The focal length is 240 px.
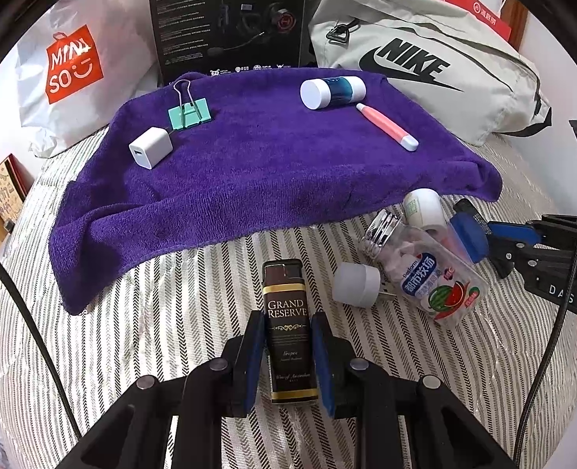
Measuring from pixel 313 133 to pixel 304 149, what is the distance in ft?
0.10

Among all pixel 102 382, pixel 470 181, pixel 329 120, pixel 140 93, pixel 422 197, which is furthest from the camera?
pixel 140 93

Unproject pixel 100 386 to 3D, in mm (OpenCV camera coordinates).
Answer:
(-115, 88, 89)

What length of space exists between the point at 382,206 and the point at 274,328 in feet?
0.38

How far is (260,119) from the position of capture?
0.23 metres

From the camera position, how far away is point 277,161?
0.19 meters

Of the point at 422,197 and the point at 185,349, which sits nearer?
the point at 185,349

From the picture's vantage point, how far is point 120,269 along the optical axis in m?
0.13

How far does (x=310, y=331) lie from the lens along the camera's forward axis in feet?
0.36

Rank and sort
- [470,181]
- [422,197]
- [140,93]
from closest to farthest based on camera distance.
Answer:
1. [422,197]
2. [470,181]
3. [140,93]

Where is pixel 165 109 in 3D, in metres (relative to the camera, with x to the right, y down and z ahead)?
(-0.138, -0.147, 0.223)

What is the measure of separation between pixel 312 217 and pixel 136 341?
0.13 meters

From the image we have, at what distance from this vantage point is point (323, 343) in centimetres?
8.7

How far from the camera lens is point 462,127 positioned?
0.821ft

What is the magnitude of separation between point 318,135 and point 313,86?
0.212 feet

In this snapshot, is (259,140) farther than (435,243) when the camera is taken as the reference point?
Yes

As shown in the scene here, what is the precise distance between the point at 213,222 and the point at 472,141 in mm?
363

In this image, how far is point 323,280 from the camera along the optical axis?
13.7cm

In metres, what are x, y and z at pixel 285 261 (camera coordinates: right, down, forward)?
(-0.002, 0.015, 0.133)

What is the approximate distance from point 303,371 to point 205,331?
0.186ft

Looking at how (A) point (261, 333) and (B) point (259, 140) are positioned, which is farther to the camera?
(B) point (259, 140)

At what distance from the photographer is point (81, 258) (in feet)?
0.33

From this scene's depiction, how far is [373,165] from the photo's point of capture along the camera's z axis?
0.463 ft
